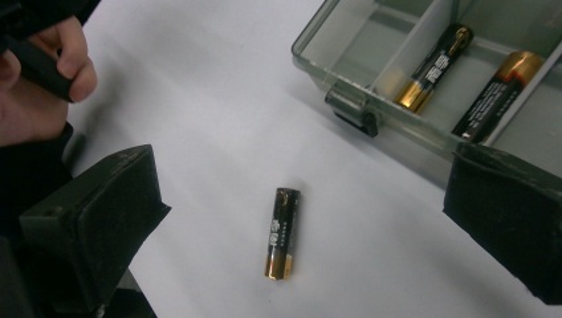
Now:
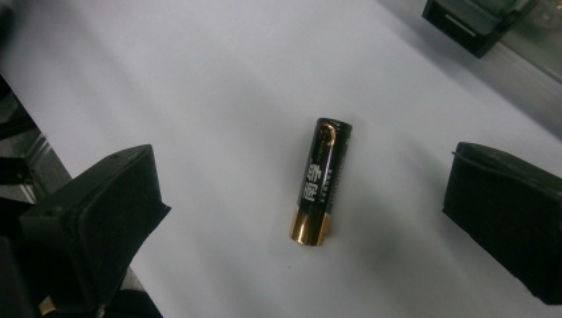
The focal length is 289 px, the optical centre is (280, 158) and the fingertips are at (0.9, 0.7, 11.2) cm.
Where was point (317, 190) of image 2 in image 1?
[277, 238]
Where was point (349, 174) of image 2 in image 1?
[302, 225]
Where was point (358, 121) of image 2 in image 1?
[306, 187]
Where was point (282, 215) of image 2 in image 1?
[258, 260]
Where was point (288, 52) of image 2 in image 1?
[258, 144]
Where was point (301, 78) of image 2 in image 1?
[267, 161]
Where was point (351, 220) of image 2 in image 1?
[308, 260]
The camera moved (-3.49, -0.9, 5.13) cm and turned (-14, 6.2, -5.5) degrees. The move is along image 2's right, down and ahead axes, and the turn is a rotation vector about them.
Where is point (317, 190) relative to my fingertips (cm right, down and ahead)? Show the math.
Same point in image 1: (277, 238)
Lens distortion: small
With the camera's turn undone = (277, 238) rotated by (14, -6.2, 5.5) degrees = (242, 164)
Shift in x = 242 − 317 = -75 px
Pixels from centre = 242 − 280 = -38 px
Depth = (focal length × move right − pixels from centre × move ahead) ÷ shift = (289 × (-3.49) − (-38) × 5.13) ÷ (-75) = (-1008.61 − (-194.94)) ÷ (-75) = -813.67 ÷ (-75) = 10.8 cm
Right of the camera = (x − centre x) × depth ÷ focal length = (317 − 280) × 10.8 ÷ 289 = 1.4 cm
Down from the camera = (y − centre y) × depth ÷ focal length = (190 − 158) × 10.8 ÷ 289 = 1.2 cm
From the fingertips = (right, down, depth) − fingertips = (1.4, 1.2, 10.8) − (0.9, 0.7, 11.2) = (0.5, 0.5, -0.4) cm
Between the fingers? yes
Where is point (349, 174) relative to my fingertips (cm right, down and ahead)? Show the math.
Same point in image 1: (302, 225)
Lens distortion: small
With the camera's turn undone = (302, 225) rotated by (14, -6.2, 5.5) degrees = (267, 153)
Shift in x = 267 − 349 = -82 px
Pixels from centre = 267 − 280 = -13 px
Depth = (focal length × move right − pixels from centre × move ahead) ÷ shift = (289 × (-3.49) − (-13) × 5.13) ÷ (-82) = (-1008.61 − (-66.69)) ÷ (-82) = -941.92 ÷ (-82) = 11.5 cm
Right of the camera = (x − centre x) × depth ÷ focal length = (349 − 280) × 11.5 ÷ 289 = 2.7 cm
Down from the camera = (y − centre y) × depth ÷ focal length = (174 − 158) × 11.5 ÷ 289 = 0.6 cm
From the fingertips = (right, down, depth) − fingertips = (2.7, 0.6, 11.5) − (0.9, 0.7, 11.2) = (1.8, -0.1, 0.3) cm
Between the fingers? yes
